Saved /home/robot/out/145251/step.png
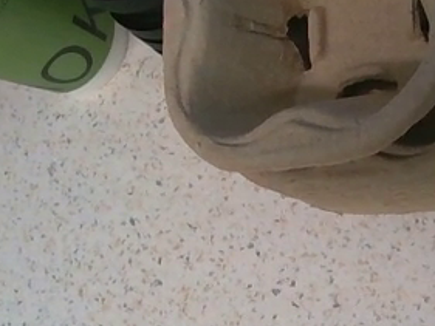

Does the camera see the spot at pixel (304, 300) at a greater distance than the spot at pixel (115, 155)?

no

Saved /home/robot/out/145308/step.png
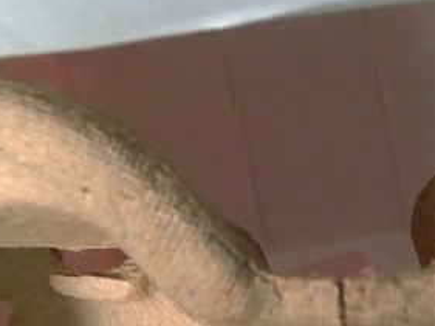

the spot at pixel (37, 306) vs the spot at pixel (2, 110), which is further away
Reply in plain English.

Farther: the spot at pixel (37, 306)

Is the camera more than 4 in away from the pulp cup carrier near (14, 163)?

no

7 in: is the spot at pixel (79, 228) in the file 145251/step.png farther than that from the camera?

yes

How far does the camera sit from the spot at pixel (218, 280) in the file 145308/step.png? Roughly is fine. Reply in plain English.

I'd estimate 2 in.

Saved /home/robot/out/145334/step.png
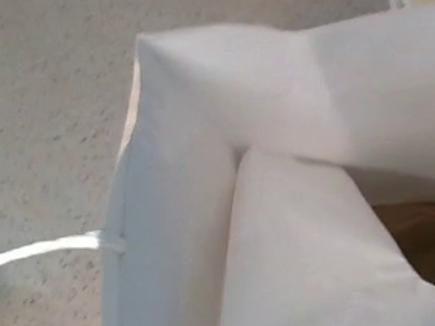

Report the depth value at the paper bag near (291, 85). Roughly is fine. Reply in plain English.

I'd estimate 9 in.

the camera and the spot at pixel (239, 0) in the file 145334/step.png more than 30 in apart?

no

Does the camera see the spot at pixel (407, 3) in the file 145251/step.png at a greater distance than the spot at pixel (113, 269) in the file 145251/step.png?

no

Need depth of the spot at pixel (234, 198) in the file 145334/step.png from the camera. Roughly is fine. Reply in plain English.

Close to 10 in.

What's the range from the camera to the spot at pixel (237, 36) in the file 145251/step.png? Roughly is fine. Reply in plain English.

Maybe 8 in.

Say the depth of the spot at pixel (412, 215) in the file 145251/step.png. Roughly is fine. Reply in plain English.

Roughly 10 in.

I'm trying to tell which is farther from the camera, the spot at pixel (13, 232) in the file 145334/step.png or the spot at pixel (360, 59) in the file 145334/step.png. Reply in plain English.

Farther: the spot at pixel (13, 232) in the file 145334/step.png

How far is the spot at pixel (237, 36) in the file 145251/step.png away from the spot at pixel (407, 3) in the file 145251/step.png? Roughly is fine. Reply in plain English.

Close to 2 in.

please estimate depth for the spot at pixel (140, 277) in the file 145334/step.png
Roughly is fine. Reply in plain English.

Its depth is about 8 in.

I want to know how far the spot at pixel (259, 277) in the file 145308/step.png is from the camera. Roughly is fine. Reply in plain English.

Roughly 2 in from the viewpoint.

